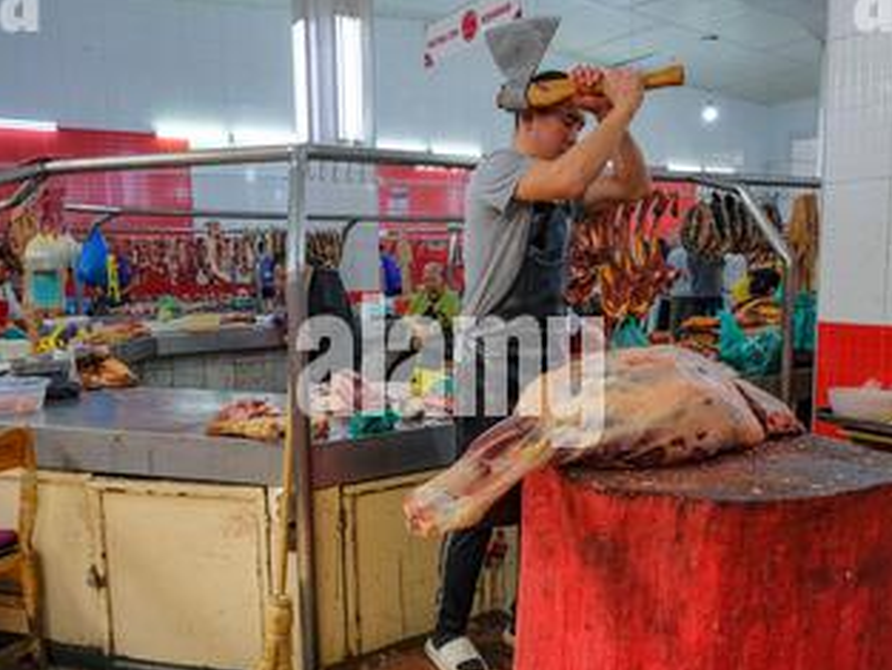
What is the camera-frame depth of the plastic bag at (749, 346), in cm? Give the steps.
Opposite edges: (716, 343), (782, 343)
Actual size across the line of sight ≈ 29.3 cm
Size in pixels = 782 - 716 = 66 px
Focal length ≈ 840 px
Depth = focal length × actual size / size in pixels = 840 × 29.3 / 66 = 372.9 cm
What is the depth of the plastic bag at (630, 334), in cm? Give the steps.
Opposite edges: (611, 334), (649, 334)
Actual size across the line of sight ≈ 12.6 cm
Size in pixels = 649 - 611 = 38 px
Depth = focal length × actual size / size in pixels = 840 × 12.6 / 38 = 278.5 cm
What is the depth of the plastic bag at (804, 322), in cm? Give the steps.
Opposite edges: (805, 291), (803, 353)
Actual size across the line of sight ≈ 29.6 cm
Size in pixels = √((805 - 803)² + (353 - 291)²) = 62 px
Depth = focal length × actual size / size in pixels = 840 × 29.6 / 62 = 401.0 cm
